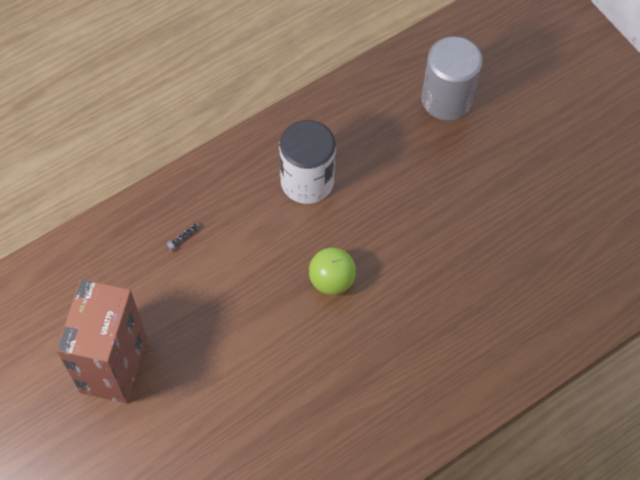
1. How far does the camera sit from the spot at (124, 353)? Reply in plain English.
Its depth is about 5 ft.
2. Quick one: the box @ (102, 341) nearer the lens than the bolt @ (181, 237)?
yes
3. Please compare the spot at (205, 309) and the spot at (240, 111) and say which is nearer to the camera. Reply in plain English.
Going with the spot at (205, 309).
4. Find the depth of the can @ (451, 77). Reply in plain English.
Roughly 5 ft.
